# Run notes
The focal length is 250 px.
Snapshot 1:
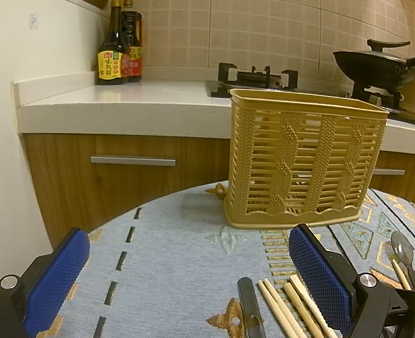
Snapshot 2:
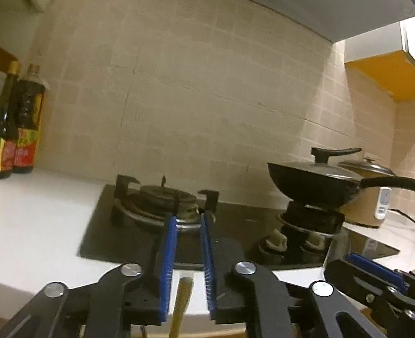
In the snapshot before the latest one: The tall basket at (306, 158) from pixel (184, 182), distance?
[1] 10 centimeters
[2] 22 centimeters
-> 2
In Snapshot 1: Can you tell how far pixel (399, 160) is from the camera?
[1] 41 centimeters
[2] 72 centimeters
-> 1
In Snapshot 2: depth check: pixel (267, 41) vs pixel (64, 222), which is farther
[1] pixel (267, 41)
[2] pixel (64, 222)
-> 1
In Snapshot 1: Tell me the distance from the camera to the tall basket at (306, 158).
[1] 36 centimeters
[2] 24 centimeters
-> 2
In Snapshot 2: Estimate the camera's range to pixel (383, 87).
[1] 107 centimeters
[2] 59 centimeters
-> 1
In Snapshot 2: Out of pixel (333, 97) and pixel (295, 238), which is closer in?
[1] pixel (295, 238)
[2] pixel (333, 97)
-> 1
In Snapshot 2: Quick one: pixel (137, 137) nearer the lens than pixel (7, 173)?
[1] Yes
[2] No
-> 2
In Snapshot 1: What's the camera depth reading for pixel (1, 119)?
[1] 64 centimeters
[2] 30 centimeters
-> 2
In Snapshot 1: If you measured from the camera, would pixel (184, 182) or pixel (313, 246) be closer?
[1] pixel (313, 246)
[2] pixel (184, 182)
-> 1
